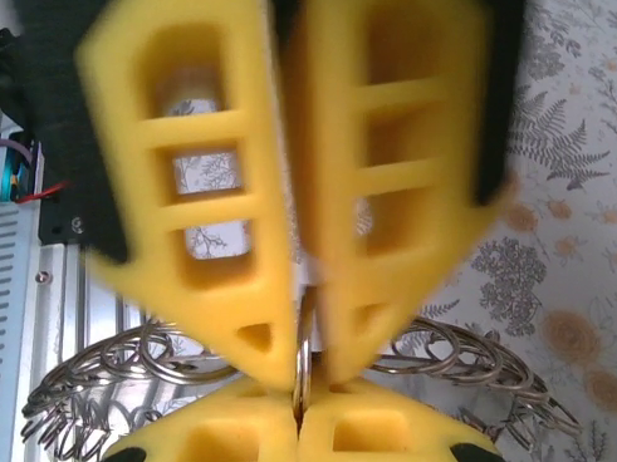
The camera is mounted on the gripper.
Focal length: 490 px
Query: From this vantage point, how far off is the spot at pixel [367, 163]? Round it.
Result: about 6 cm
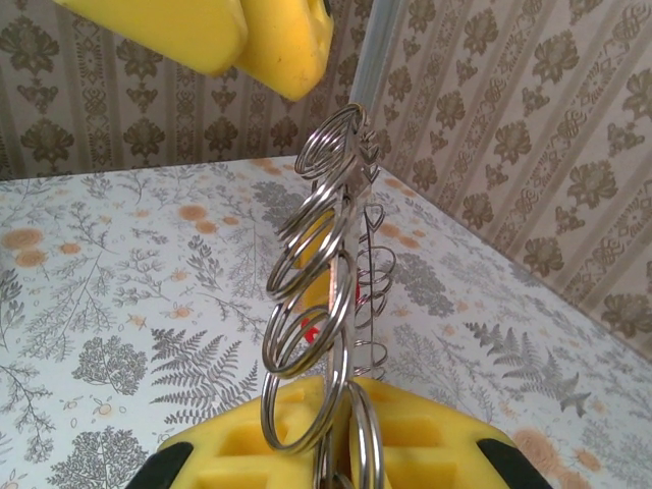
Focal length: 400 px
Query: From this vantage point, how far off is the spot at pixel [283, 72]? Round it.
Result: about 14 cm
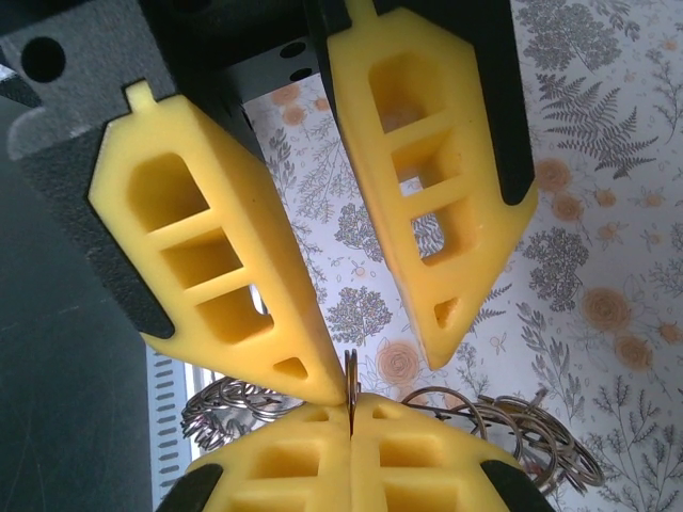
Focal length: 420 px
Query: From this vantage point, how far off is the spot at pixel [304, 384]? Round it.
Result: about 8 cm
